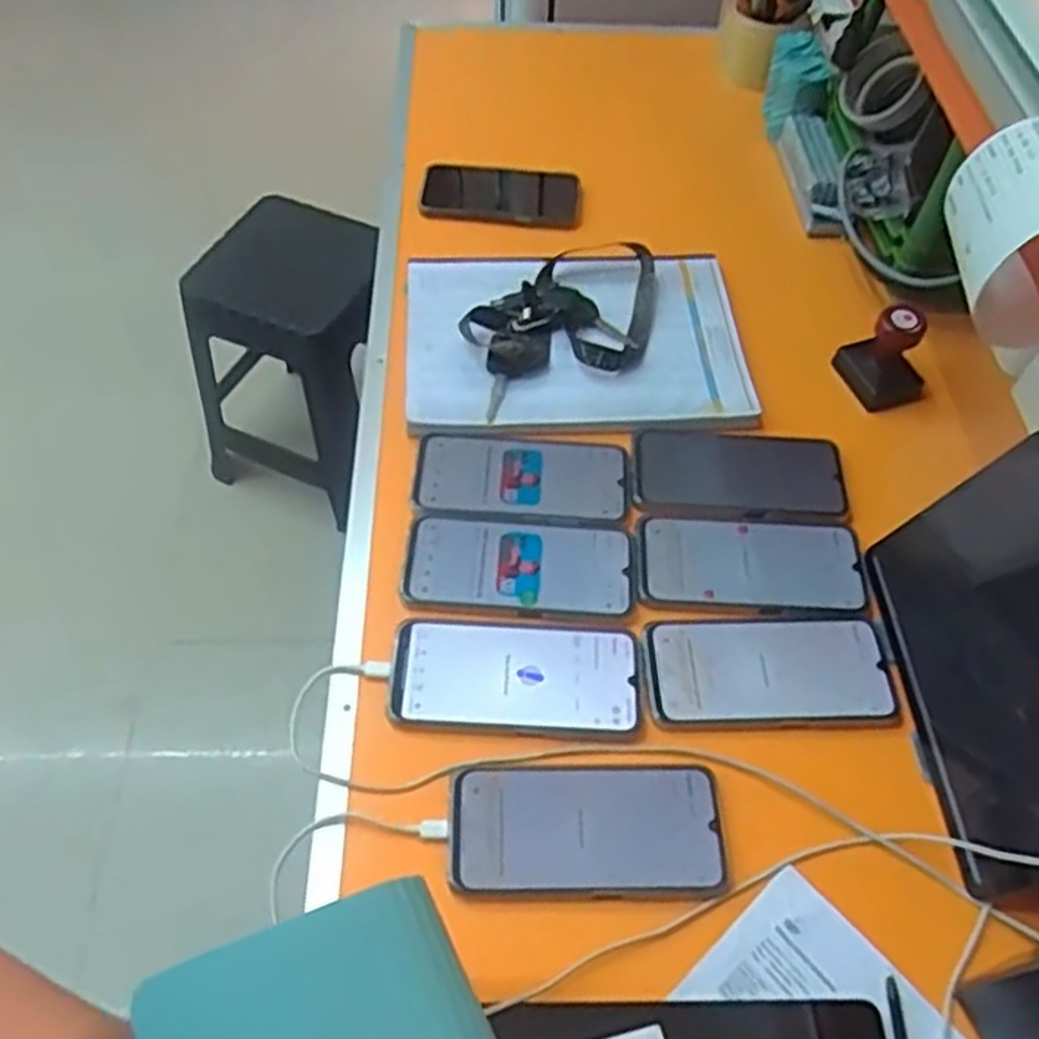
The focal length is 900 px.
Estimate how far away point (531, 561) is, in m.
0.668
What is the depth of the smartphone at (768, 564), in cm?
68.0
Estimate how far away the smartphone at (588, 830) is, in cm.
56.2
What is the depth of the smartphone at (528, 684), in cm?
61.8
